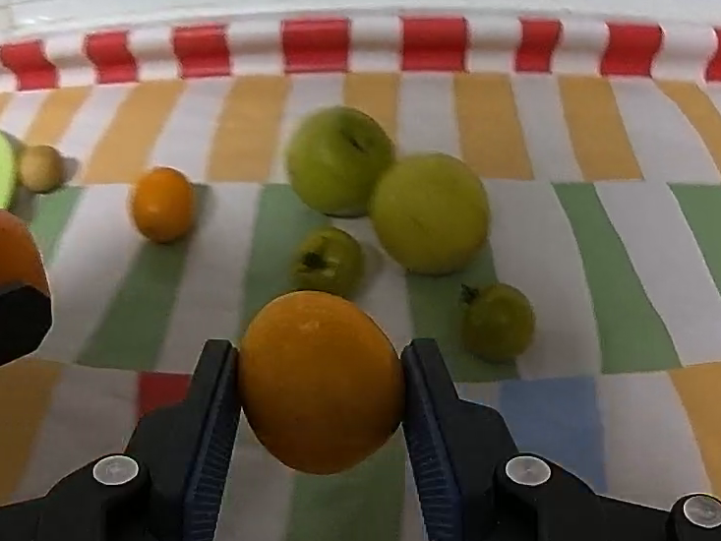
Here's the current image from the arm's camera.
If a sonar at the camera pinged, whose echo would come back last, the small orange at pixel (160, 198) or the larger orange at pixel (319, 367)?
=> The small orange.
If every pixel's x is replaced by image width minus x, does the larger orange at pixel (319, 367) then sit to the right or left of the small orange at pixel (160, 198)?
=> Left.
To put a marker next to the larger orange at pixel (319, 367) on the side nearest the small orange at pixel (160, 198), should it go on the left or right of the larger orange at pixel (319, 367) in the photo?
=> Left.
